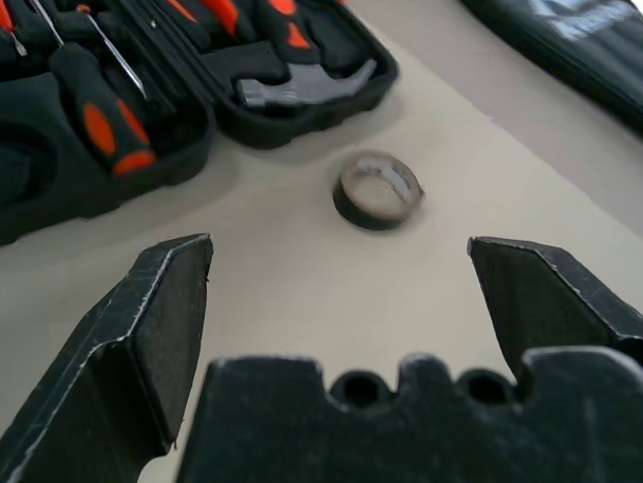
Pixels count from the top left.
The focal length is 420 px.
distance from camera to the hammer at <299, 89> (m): 0.260
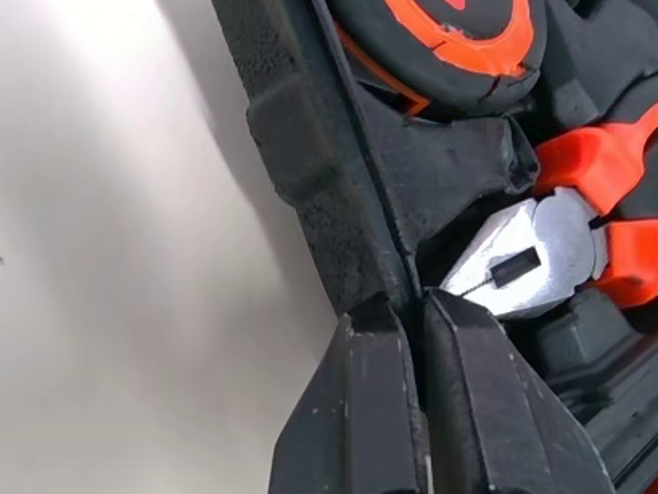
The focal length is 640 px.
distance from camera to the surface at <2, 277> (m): 0.098
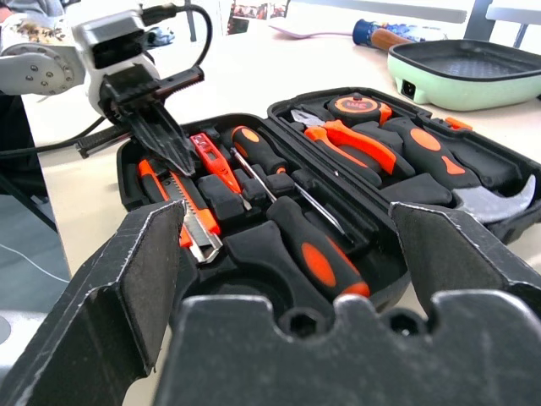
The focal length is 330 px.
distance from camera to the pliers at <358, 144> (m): 0.293
